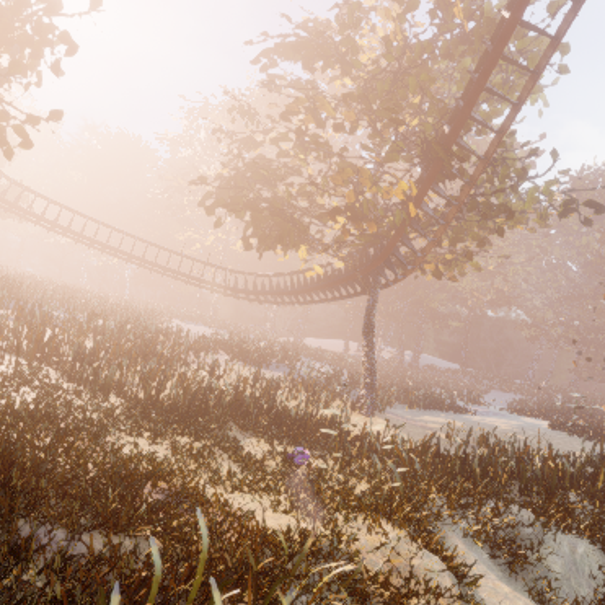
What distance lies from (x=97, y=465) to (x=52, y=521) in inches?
73.3

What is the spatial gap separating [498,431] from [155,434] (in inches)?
862

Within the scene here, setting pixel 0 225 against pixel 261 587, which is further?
pixel 0 225

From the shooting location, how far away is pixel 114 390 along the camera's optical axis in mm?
14810

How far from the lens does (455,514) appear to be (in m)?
10.8

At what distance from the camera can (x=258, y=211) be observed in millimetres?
22610

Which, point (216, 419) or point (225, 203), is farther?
point (225, 203)

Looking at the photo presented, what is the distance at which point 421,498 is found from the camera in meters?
11.3

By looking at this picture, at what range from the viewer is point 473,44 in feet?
76.7

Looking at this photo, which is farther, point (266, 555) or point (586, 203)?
point (586, 203)

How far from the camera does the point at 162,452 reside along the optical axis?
36.4 feet

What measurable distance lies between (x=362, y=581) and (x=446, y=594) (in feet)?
5.65

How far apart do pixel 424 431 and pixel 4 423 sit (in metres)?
20.1

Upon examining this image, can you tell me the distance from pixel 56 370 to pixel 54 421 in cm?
621

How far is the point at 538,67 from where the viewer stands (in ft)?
57.5

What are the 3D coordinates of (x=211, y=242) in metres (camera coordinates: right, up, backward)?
(-11.16, 6.69, -62.92)

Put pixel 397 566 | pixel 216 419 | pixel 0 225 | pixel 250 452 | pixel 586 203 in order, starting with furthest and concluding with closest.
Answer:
pixel 0 225 → pixel 586 203 → pixel 216 419 → pixel 250 452 → pixel 397 566

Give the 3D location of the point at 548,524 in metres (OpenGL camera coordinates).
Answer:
(5.17, -4.75, -10.96)

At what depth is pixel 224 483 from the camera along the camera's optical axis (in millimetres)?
10042

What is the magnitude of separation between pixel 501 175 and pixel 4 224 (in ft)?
242

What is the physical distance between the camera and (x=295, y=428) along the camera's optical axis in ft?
56.6

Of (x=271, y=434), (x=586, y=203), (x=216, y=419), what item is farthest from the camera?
(x=586, y=203)

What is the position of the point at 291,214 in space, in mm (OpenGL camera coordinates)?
(-631, 3533, -23056)
